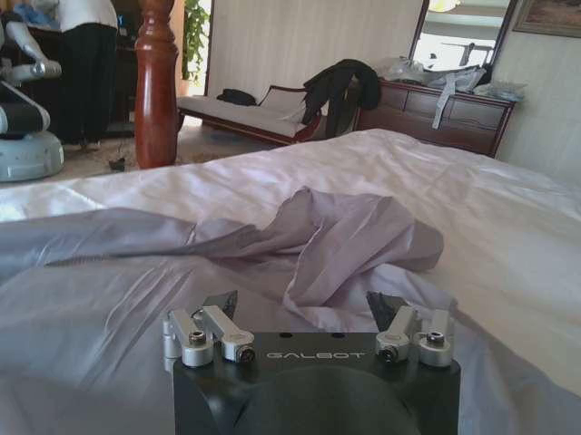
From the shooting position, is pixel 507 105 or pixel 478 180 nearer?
pixel 478 180

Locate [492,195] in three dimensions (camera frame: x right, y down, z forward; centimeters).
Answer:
(51.8, -6.1, 88.8)

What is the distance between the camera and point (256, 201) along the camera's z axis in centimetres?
57.2

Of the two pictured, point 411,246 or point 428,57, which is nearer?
point 411,246

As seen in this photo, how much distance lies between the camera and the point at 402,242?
385 millimetres

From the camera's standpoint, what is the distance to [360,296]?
0.346 metres

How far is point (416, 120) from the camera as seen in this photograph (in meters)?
2.919

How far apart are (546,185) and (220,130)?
370.1cm

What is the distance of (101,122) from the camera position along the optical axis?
9.470 feet

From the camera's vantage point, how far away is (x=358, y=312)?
12.97 inches

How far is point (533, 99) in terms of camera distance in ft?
9.461

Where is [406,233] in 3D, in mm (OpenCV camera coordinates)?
(132, 15, 392)

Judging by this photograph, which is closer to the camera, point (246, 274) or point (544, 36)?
point (246, 274)

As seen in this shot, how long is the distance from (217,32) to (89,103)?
2.074 metres

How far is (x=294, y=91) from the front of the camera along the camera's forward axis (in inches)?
150.72

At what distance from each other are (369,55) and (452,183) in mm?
2945

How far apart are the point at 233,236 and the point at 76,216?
0.509 ft

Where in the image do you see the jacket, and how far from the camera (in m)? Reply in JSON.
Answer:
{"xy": [345, 239], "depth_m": 0.376}
